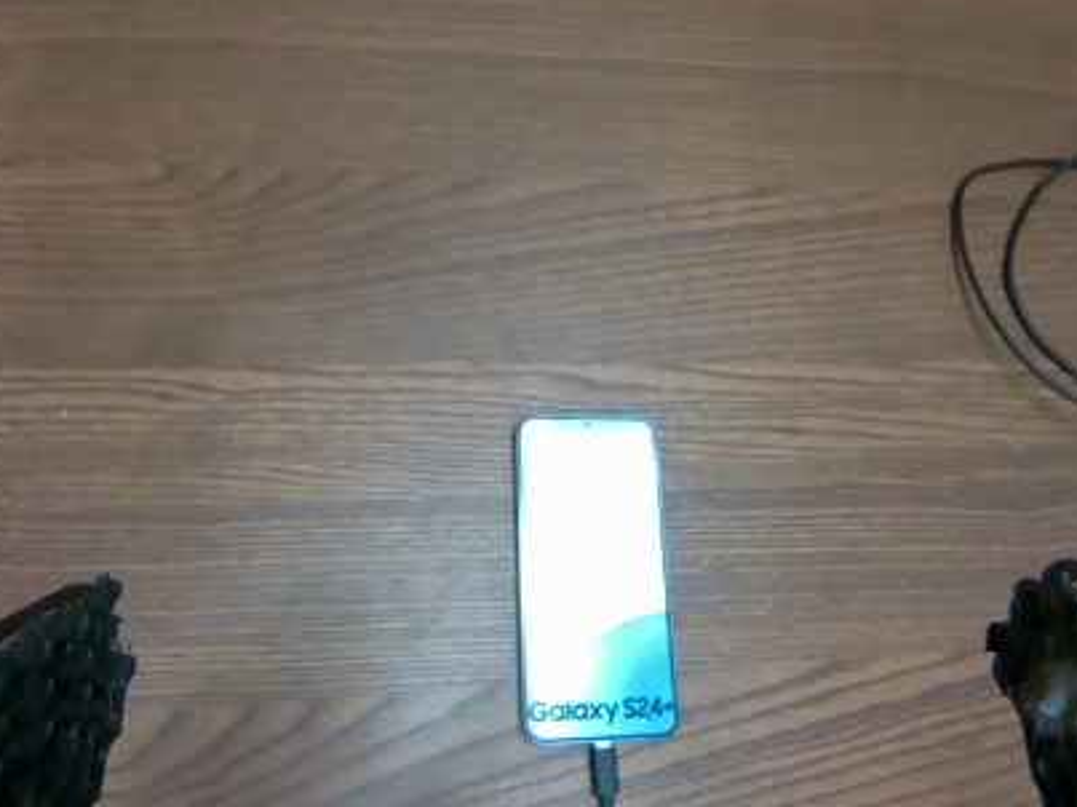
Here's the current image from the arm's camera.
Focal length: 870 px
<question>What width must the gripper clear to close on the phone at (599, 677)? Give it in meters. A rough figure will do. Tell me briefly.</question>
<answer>For the phone at (599, 677), the width is 0.07 meters.</answer>
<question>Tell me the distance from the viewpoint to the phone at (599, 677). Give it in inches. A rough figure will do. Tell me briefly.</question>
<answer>The phone at (599, 677) lies at roughly 16 inches from the camera.</answer>
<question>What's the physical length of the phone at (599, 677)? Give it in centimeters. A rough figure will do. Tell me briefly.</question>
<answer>The true length of the phone at (599, 677), not its pixel size, is 16 centimeters.</answer>
